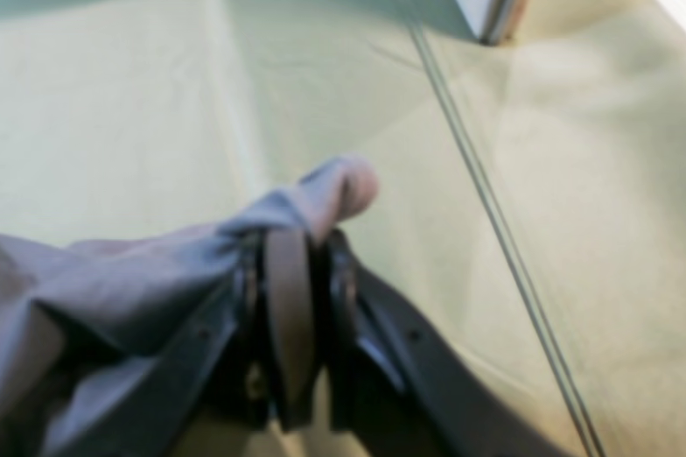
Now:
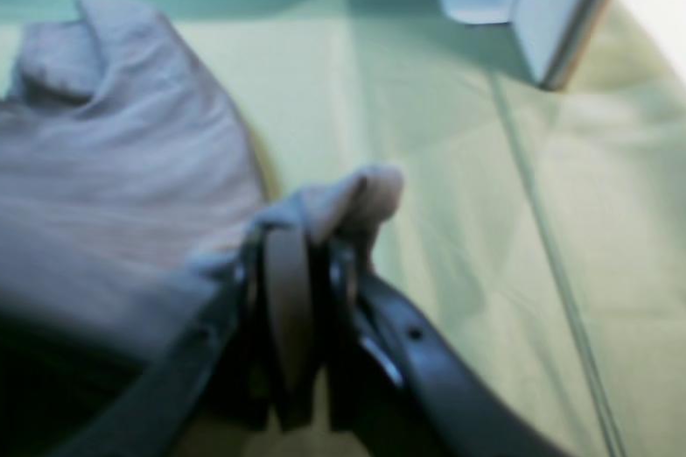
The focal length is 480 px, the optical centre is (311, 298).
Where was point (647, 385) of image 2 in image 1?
out of view
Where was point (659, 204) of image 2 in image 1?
[654, 191]
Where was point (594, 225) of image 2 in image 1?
[574, 235]
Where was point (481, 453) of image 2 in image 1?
on the gripper
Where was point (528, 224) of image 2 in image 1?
[488, 247]
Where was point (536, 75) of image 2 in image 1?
[474, 26]
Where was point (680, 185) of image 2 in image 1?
[678, 159]
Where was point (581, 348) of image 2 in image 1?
[578, 422]
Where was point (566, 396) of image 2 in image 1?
out of view
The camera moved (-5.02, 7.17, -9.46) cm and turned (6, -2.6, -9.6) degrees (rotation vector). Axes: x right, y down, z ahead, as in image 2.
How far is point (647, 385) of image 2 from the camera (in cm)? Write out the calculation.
Match in image 1: out of view, so can't triangulate
Depth: about 29.8 cm
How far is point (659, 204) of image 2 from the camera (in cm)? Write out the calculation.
Match in image 1: (654, 191)
Lens distortion: small
Corrected for the turn = (654, 191) rotated by (-6, 2.6, 9.6) degrees = (693, 301)
Disparity in y = 301 - 204 = 97 px
Pixels from centre = 301 - 298 = 3 px
Depth = (focal length * move down - pixels from centre * move ahead) / disparity = (480 * 7.17 - 3 * (-9.46)) / 97 = (3441.6 - (-28.38)) / 97 = 3469.98 / 97 = 35.8 cm
